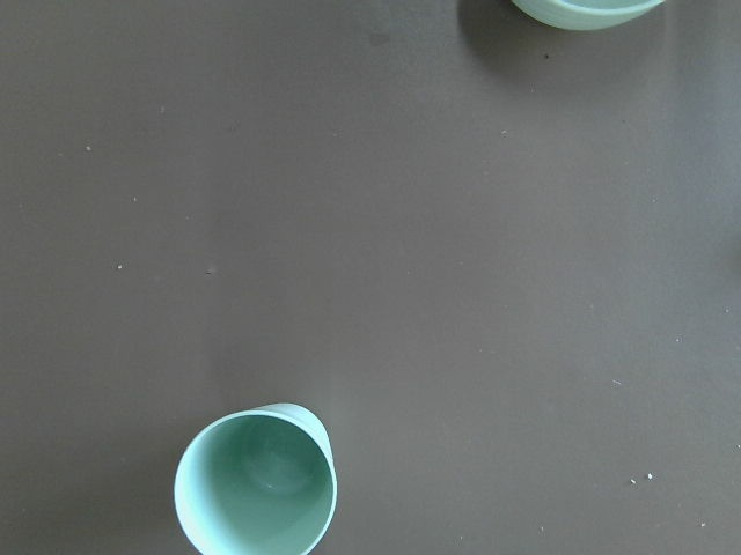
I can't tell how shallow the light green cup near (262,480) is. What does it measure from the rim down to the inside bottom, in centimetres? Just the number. 8.2
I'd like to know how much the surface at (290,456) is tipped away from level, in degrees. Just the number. 2
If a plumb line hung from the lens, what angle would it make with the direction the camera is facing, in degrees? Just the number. 4
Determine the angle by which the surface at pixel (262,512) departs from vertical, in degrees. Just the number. 4
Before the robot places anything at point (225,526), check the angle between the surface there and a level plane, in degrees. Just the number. 87
